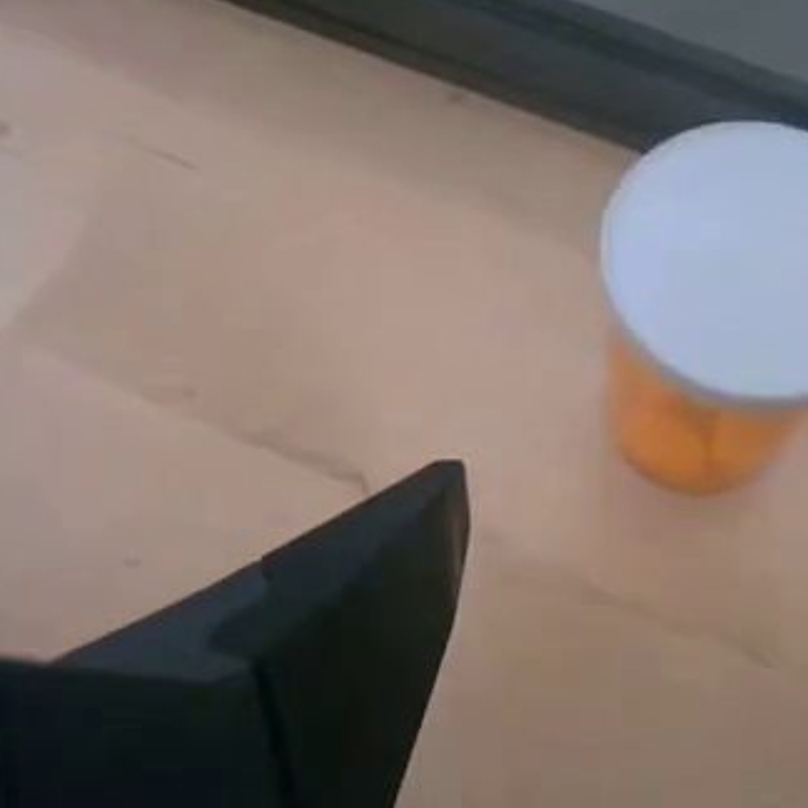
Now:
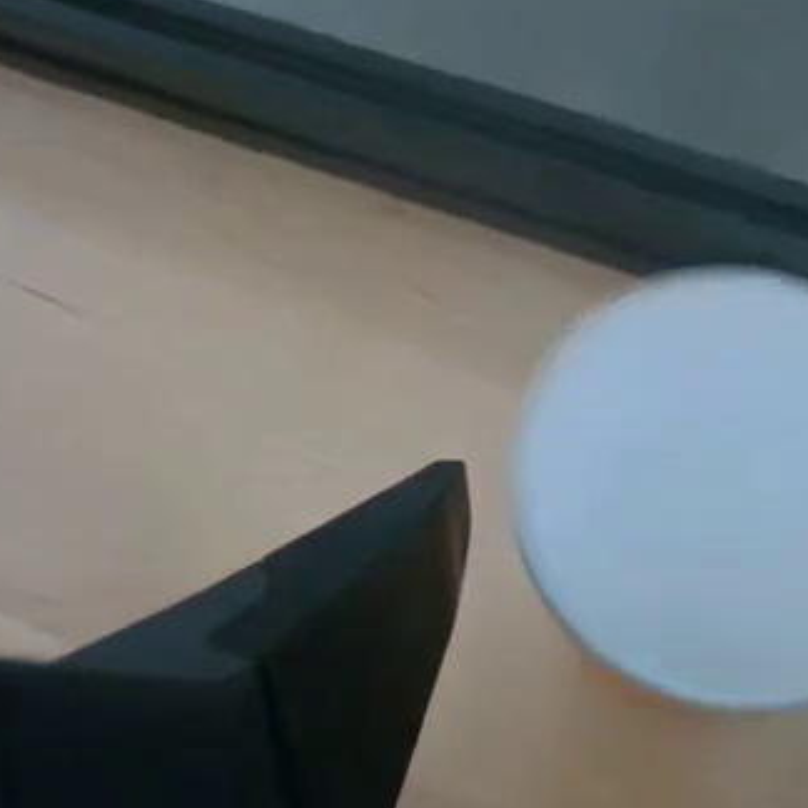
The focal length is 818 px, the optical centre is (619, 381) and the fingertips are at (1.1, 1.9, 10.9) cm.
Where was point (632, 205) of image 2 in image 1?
[656, 95]
